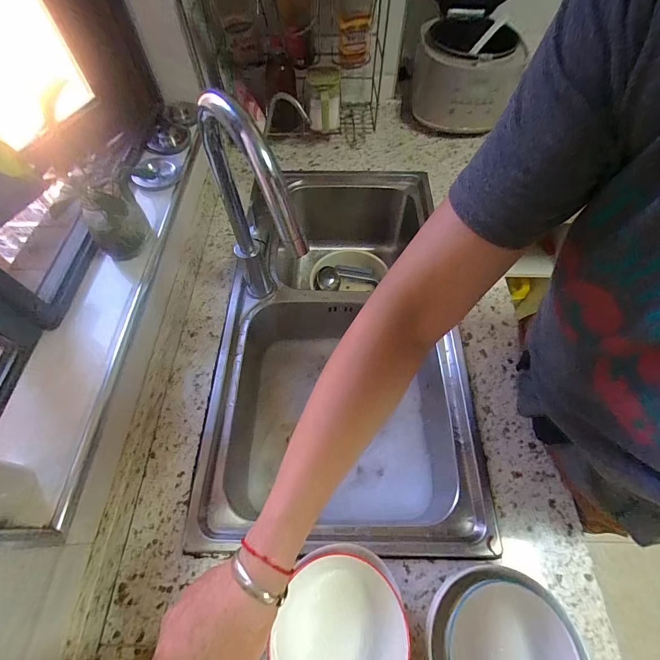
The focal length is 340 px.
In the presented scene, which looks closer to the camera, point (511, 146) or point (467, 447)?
point (511, 146)

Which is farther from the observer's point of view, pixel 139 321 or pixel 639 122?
pixel 139 321

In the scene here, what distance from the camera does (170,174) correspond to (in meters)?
0.607

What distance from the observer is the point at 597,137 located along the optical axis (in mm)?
182

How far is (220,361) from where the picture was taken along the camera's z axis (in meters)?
0.555

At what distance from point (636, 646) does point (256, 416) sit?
4.228ft

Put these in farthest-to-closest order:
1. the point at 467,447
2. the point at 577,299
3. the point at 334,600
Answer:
1. the point at 467,447
2. the point at 334,600
3. the point at 577,299

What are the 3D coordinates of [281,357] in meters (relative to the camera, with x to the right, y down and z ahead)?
(-0.100, 0.057, 0.702)

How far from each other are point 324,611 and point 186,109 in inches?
33.10

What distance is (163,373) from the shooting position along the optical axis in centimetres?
51.4

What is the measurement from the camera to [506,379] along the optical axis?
53.6cm

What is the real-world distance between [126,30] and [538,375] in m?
0.854

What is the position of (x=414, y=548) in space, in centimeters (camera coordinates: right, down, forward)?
(10.5, 27.2, 42.1)

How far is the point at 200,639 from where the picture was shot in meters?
0.229

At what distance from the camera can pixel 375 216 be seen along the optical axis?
0.878 m

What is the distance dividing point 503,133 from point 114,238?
49.7 centimetres

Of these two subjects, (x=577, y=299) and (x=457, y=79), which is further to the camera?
(x=457, y=79)

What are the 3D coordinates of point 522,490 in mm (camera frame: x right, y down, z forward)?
(261, 217, 457)

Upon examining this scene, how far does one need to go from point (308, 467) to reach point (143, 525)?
12.85 inches

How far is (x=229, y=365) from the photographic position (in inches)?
21.96

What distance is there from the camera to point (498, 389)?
0.529m

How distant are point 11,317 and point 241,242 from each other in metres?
0.297

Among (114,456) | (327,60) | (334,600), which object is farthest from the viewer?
(327,60)
